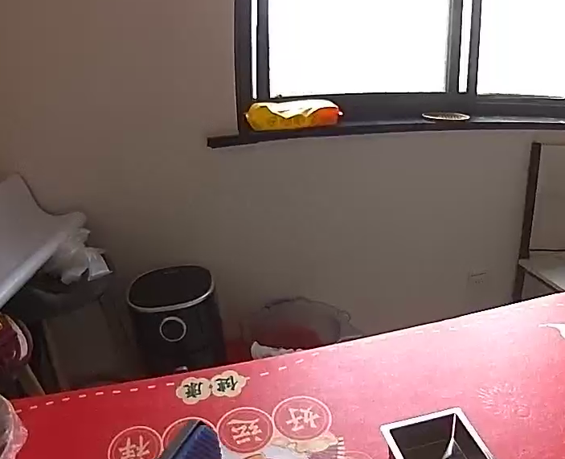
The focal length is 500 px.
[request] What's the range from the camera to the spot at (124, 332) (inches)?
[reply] I'd estimate 52.8 inches.
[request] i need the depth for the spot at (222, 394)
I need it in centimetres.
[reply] I'd say 64.3 centimetres.
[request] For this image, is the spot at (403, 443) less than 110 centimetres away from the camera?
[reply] Yes.
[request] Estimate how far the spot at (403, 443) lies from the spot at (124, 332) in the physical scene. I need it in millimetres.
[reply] The distance is about 1022 millimetres.
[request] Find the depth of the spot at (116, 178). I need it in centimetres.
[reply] It's about 129.1 centimetres away.
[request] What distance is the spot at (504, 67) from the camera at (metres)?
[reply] Estimated at 1.543 metres.
